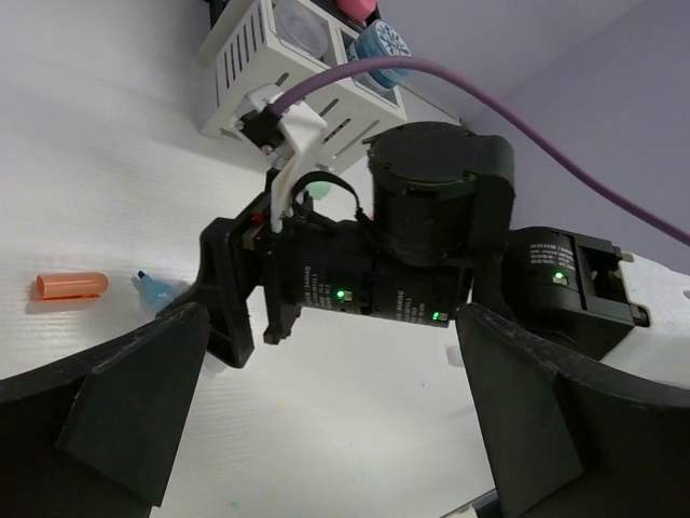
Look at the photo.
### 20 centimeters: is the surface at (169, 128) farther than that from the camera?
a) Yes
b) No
a

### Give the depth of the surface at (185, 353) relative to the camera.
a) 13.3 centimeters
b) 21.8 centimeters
a

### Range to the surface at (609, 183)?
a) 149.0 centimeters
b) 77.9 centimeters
b

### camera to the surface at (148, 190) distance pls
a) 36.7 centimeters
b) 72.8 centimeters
a

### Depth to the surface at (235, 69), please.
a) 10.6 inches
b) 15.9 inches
b

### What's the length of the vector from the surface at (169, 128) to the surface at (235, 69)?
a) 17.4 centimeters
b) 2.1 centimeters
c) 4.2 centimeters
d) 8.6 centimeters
d

